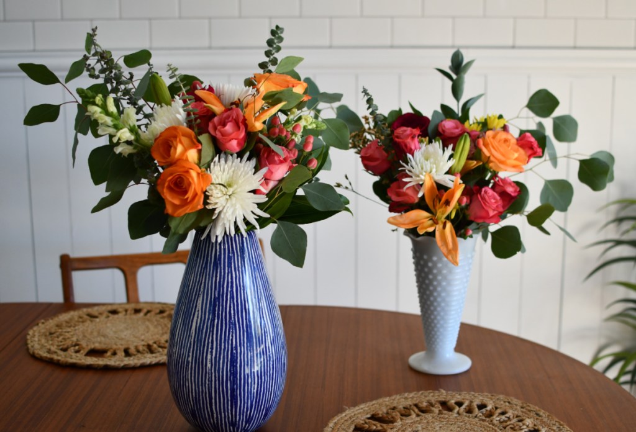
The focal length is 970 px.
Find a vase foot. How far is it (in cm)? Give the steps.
Location: (440, 363)
Endpoints: (408, 362), (471, 364)
Size in the image = √((471 − 408)² + (364 − 362)²) = 63 px
True size ≈ 11.7 cm
Distance from the camera = focal length × true size / size in the image = 970 × 11.7 / 63 = 180.1 cm
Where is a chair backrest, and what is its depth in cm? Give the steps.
Location: (117, 263)
Endpoints: (62, 275), (187, 259)
Size in the image = √((187 − 62)² + (275 − 259)²) = 126 px
True size ≈ 30.7 cm
Distance from the camera = focal length × true size / size in the image = 970 × 30.7 / 126 = 236.3 cm
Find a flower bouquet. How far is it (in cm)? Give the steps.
Location: (205, 145)
Endpoints: (22, 69), (347, 201)
Size in the image = √((347 − 22)² + (201 − 69)²) = 351 px
True size ≈ 54.0 cm
Distance from the camera = focal length × true size / size in the image = 970 × 54.0 / 351 = 149.2 cm
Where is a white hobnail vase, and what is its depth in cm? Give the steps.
Location: (441, 303)
Endpoints: (434, 239), (441, 373)
Size in the image = √((441 − 434)² + (373 − 239)²) = 134 px
True size ≈ 25.0 cm
Distance from the camera = focal length × true size / size in the image = 970 × 25.0 / 134 = 181.0 cm
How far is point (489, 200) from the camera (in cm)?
165.9
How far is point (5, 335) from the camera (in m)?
2.00
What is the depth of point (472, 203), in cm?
168.3
